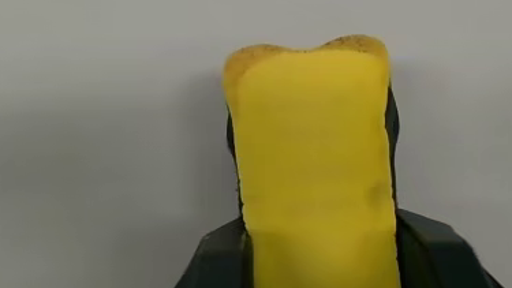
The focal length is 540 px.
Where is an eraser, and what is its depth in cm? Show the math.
Location: (317, 228)
Edges: (247, 233), (394, 220)
Span in pixels = √((394 - 247)² + (233 - 220)²) = 148 px
True span ≈ 2.3 cm
Distance from the camera = focal length × true span / span in pixels = 540 × 2.3 / 148 = 8.4 cm
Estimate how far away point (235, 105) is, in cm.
9.4
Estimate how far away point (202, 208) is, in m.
0.113
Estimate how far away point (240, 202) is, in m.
0.092
